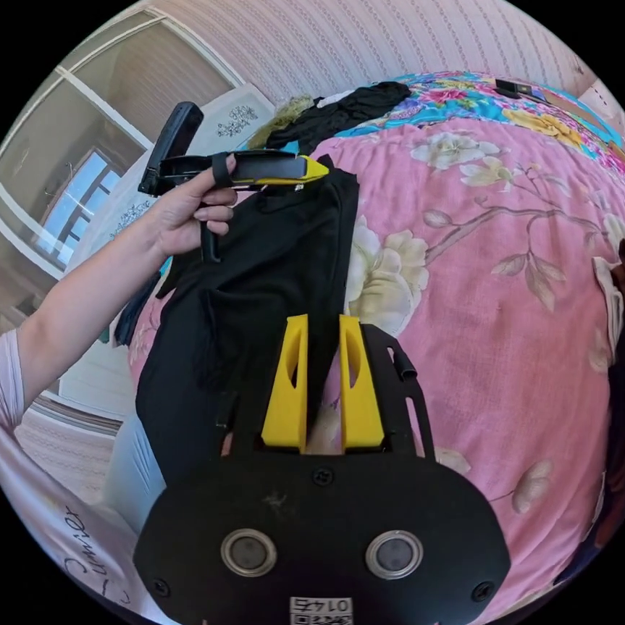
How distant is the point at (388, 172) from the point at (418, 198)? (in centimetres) roughly 7.3 centimetres
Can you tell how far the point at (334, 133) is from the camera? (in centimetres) roughly 39.3 centimetres
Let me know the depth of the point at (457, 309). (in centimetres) roughly 12.4 centimetres
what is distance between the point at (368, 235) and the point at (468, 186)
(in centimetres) roughly 12.5 centimetres
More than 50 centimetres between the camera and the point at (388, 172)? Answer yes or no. no
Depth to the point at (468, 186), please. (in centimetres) roughly 14.7 centimetres
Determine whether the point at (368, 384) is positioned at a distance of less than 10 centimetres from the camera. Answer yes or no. yes
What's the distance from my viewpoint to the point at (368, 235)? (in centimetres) roughly 20.2 centimetres
